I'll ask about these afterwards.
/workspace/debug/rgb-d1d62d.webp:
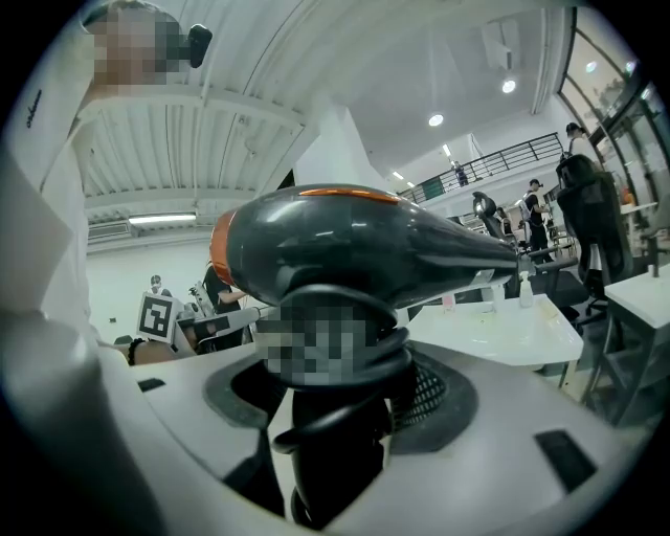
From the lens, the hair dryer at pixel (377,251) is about 0.07 meters away.
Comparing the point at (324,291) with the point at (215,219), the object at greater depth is the point at (215,219).
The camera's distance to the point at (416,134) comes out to 3.88 meters.
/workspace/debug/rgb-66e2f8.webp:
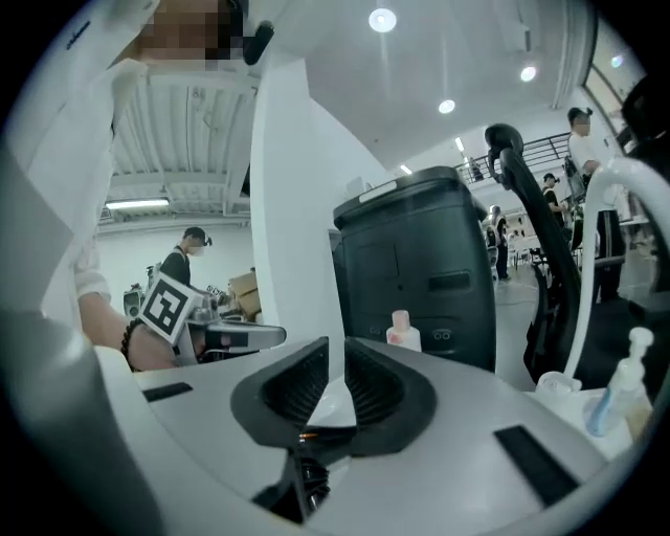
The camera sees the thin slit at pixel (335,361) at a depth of 0.54 meters.
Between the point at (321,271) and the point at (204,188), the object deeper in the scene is the point at (204,188).
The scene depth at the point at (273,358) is 0.07 meters.
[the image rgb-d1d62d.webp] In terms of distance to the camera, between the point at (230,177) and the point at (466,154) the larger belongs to the point at (466,154).
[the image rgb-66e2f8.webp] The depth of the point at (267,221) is 0.45 meters.
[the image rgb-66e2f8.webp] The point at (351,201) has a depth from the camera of 0.52 meters.
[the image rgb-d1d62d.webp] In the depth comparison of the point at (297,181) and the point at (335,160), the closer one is the point at (335,160).
